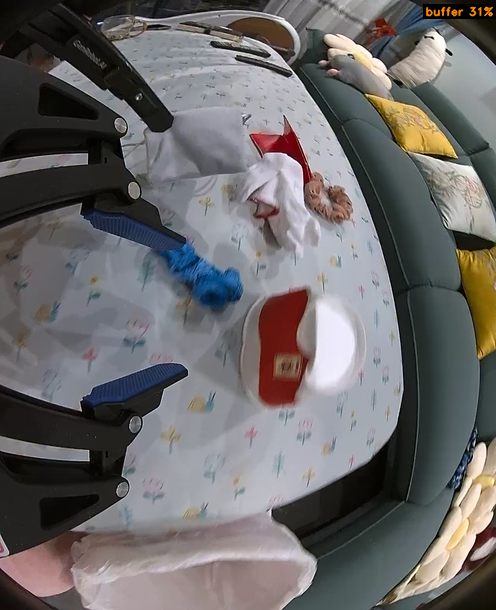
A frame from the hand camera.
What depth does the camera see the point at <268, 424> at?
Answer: Around 17.4 cm
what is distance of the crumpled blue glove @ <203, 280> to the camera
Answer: Around 16.3 cm
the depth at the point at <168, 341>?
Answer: Around 16.1 cm
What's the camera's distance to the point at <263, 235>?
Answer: Around 21.4 cm
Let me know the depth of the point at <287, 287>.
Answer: Around 21.0 cm
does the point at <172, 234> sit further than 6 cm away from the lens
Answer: Yes
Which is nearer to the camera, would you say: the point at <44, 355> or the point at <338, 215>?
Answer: The point at <44, 355>
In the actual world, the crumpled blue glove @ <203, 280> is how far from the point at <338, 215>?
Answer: Around 18.2 cm
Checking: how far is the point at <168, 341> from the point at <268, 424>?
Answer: Around 10.4 cm
